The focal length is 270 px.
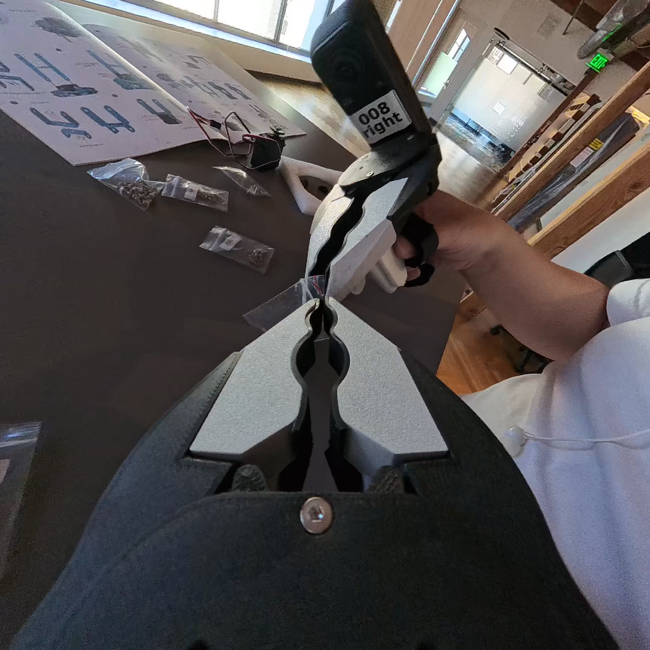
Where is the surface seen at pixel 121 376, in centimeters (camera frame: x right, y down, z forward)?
(-12.2, 3.1, 16.4)

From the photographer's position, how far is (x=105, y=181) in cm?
24.4

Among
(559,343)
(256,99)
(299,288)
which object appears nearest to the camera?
(299,288)

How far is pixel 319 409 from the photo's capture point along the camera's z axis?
206 mm

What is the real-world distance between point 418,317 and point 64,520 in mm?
326

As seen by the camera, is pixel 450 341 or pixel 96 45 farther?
pixel 450 341

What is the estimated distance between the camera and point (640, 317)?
0.805 feet

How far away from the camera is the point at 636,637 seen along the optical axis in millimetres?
126

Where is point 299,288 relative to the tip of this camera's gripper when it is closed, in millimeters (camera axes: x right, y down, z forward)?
(-15, -7, 9)

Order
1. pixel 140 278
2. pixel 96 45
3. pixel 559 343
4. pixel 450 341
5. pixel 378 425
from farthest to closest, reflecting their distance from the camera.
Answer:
pixel 450 341
pixel 96 45
pixel 559 343
pixel 140 278
pixel 378 425

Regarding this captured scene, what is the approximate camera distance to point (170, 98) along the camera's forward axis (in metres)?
0.36

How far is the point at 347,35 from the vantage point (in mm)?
160

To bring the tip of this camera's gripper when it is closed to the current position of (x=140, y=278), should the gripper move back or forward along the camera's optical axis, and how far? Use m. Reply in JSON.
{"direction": "forward", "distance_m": 0.054}

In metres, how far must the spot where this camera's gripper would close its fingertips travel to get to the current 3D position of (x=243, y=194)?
0.24

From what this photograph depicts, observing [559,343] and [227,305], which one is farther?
[559,343]

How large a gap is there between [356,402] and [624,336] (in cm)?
26.9

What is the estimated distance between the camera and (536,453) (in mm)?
211

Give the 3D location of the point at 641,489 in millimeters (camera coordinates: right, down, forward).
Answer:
(180, 93, 155)

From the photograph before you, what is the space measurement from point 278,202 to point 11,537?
0.35m

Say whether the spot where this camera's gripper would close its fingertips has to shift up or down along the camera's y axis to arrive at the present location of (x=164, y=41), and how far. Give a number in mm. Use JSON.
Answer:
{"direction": "up", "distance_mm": 504}

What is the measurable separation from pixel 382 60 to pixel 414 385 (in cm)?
20.4

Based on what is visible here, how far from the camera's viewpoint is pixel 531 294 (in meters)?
0.27

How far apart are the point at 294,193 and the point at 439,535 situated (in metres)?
0.39

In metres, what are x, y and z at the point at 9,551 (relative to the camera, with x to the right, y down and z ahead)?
(-0.129, 0.092, 0.111)

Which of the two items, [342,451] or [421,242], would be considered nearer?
[342,451]

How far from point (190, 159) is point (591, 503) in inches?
18.51

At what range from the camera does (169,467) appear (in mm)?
62
